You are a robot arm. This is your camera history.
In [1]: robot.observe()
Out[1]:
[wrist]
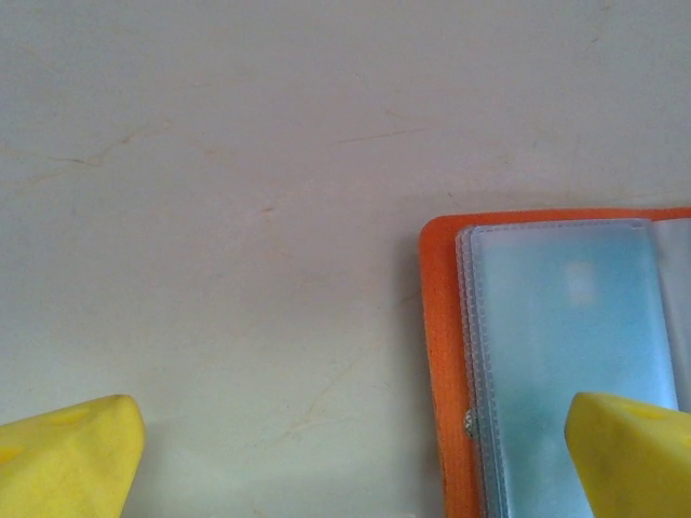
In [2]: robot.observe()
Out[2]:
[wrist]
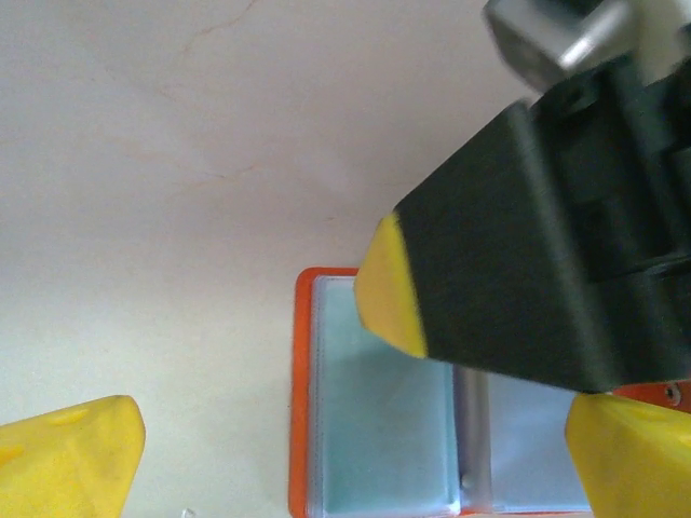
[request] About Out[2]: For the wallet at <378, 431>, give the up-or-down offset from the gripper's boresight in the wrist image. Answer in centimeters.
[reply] 6.7cm down.
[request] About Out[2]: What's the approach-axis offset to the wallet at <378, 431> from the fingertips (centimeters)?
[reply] 5.6cm.
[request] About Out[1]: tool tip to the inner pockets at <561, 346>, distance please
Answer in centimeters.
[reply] 5.5cm.
